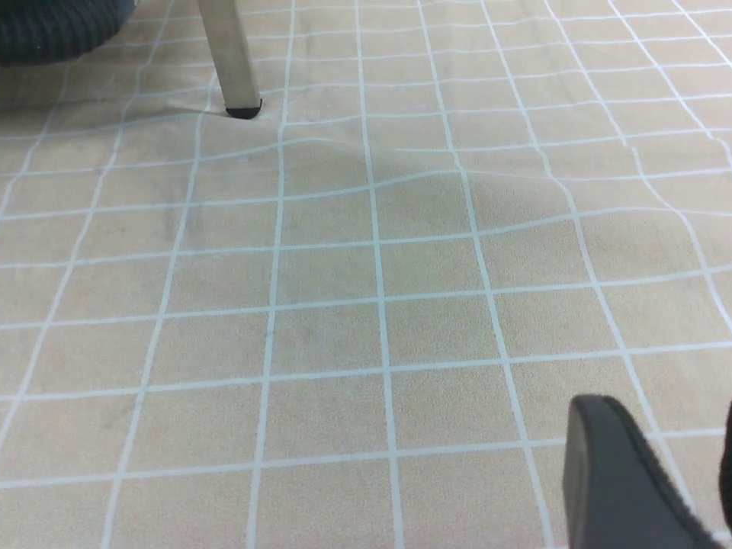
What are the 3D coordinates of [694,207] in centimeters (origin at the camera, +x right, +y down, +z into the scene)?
(16.1, -3.3, 33.5)

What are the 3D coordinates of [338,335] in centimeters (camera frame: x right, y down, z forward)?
(-1.2, 2.6, 29.6)

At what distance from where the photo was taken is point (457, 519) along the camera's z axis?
227 mm

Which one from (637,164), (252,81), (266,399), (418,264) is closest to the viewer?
(266,399)

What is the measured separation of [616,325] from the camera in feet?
0.918

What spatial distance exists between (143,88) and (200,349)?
0.260 m

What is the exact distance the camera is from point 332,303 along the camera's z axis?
12.29 inches

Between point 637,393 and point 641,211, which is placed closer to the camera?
point 637,393

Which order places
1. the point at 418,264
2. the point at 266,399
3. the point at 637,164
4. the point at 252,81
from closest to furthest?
the point at 266,399, the point at 418,264, the point at 637,164, the point at 252,81

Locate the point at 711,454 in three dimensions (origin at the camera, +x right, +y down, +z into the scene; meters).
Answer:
(0.118, 0.061, 0.231)

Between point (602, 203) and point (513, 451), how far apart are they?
15.6cm

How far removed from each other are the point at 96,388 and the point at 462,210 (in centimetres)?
18.8

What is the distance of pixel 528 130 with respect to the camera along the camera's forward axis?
0.404 metres

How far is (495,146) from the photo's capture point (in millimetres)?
395

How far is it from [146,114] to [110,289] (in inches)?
6.64

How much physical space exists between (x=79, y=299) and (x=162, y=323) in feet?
0.154

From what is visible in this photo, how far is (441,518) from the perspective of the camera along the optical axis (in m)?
0.228

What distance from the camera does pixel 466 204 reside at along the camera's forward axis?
13.89 inches

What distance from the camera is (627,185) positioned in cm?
35.3

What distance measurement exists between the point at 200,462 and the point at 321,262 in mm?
114

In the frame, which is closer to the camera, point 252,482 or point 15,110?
point 252,482

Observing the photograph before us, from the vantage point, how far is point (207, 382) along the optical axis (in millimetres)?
284

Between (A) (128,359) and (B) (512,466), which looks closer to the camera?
(B) (512,466)
